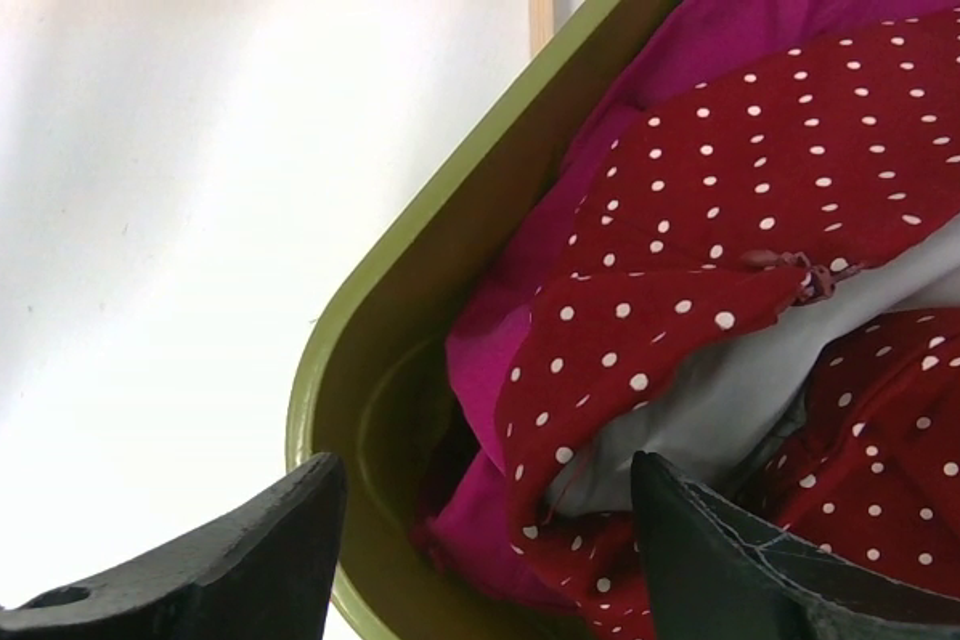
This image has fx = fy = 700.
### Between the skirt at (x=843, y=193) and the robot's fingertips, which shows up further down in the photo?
the robot's fingertips

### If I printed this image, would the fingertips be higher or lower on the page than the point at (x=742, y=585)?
higher

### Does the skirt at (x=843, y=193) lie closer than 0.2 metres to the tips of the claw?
yes

